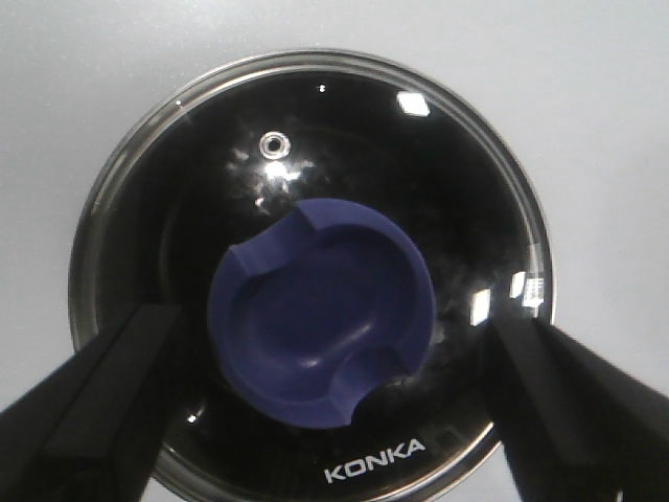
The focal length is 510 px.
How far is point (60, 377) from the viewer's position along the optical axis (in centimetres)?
8.3

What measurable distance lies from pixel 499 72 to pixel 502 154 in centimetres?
10.9

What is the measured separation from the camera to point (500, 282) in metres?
0.190

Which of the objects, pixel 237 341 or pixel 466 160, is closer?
pixel 237 341

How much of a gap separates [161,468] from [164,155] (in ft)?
0.359

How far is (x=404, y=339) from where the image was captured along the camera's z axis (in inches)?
5.52

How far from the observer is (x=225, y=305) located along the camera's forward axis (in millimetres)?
134

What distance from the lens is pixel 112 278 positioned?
0.182m

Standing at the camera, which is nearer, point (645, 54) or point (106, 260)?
point (106, 260)

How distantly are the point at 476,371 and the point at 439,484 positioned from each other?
4.2 cm

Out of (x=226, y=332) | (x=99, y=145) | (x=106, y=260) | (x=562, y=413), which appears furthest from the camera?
(x=99, y=145)

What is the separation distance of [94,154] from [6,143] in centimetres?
4.4

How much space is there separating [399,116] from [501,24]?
136 mm

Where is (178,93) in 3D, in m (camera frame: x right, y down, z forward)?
(-0.057, -0.049, 0.187)

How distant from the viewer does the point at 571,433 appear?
7.6 cm

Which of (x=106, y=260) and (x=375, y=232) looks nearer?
(x=375, y=232)

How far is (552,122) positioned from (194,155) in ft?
0.661

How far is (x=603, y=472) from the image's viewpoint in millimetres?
71

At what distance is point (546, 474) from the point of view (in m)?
0.077

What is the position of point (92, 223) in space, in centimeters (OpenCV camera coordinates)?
(-8.5, -0.2, 18.0)

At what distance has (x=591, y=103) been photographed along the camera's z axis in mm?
287

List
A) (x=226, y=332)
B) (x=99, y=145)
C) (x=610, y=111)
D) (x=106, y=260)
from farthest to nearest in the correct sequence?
(x=610, y=111) → (x=99, y=145) → (x=106, y=260) → (x=226, y=332)

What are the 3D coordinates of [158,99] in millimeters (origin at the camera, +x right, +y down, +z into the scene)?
(-93, -67, 270)
